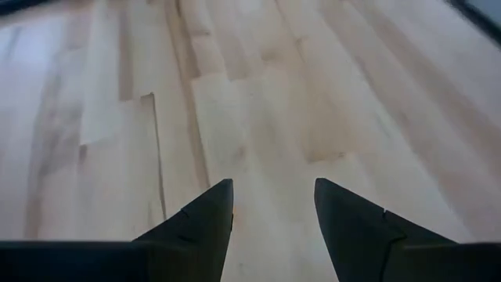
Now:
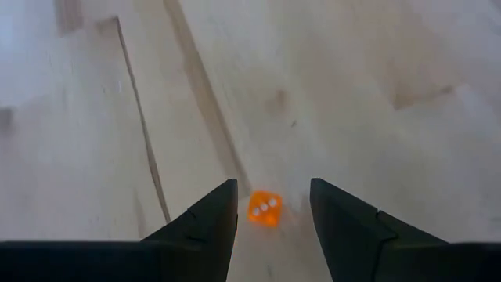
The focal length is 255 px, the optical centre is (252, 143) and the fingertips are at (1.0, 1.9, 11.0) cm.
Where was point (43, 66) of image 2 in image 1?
[107, 121]
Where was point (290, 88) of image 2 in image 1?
[248, 145]
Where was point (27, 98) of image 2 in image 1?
[96, 139]
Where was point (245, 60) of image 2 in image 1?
[224, 126]
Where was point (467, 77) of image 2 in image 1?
[355, 148]
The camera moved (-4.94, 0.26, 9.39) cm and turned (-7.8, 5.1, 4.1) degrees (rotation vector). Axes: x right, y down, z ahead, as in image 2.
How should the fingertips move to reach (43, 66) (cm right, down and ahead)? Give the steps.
In image 1: (107, 121)
Lens distortion: small
Corrected for the turn = (107, 121) rotated by (7.8, -5.1, -4.1) degrees = (69, 95)
Disparity in y = 95 - 66 = 29 px
Pixels from centre = 95 - 143 = -48 px
Depth = (focal length · move down - pixels from centre · move ahead) / disparity = (255 · 0.26 - (-48) · 9.39) / 29 = (66.3 - (-450.72)) / 29 = 517.02 / 29 = 17.8 cm
Right of the camera ≈ -14.9 cm
Down from the camera ≈ -5.4 cm
From the fingertips = (right, down, depth) - fingertips = (-14.9, -5.4, 17.8) - (1.0, 1.9, 11.0) = (-15.9, -7.3, 6.8) cm
Between the fingers? no
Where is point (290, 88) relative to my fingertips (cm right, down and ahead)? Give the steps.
In image 1: (248, 145)
Lens distortion: small
Corrected for the turn = (248, 145) rotated by (7.8, -5.1, -4.1) degrees = (224, 111)
Disparity in x = 224 - 290 = -66 px
Pixels from centre = 224 - 252 = -28 px
Depth = (focal length · move right - pixels from centre · move ahead) / disparity = (255 · (-4.94) - (-28) · 9.39) / (-66) = (-1259.7 - (-262.92)) / (-66) = -996.78 / (-66) = 15.1 cm
Right of the camera = (x - centre x) · depth / focal length = (290 - 252) · 15.1 / 255 = 2.3 cm
Down from the camera = (y - centre y) · depth / focal length = (88 - 143) · 15.1 / 255 = -3.3 cm
From the fingertips = (right, down, depth) - fingertips = (2.3, -3.3, 15.1) - (1.0, 1.9, 11.0) = (1.3, -5.2, 4.1) cm
Between the fingers? no
